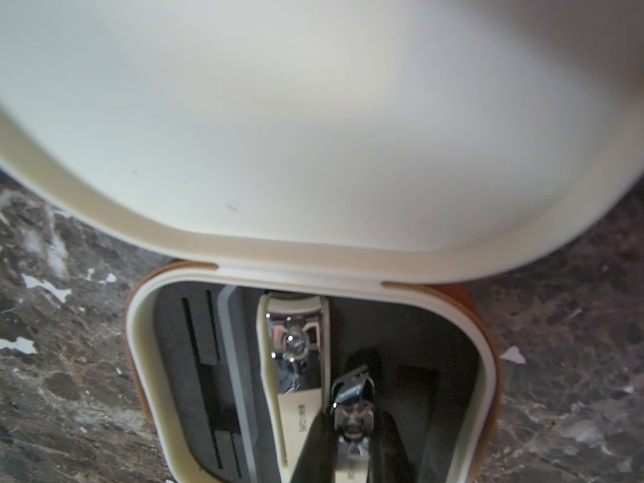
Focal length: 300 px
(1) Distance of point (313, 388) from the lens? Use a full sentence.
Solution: The range from the camera to point (313, 388) is 3.5 in.
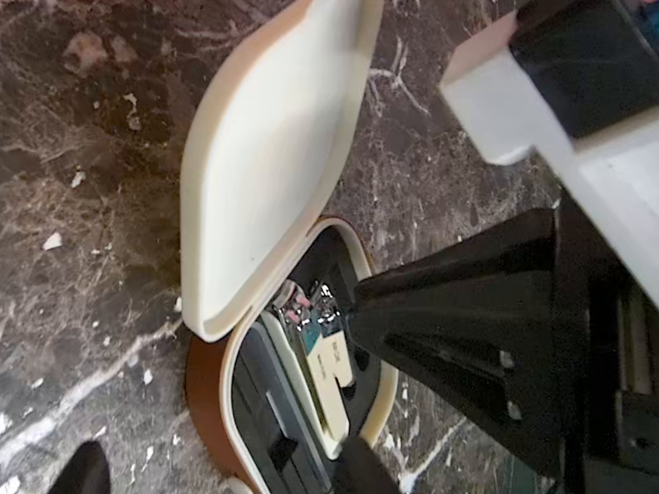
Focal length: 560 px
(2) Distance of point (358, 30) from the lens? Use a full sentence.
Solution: The range from the camera to point (358, 30) is 7.2 in.
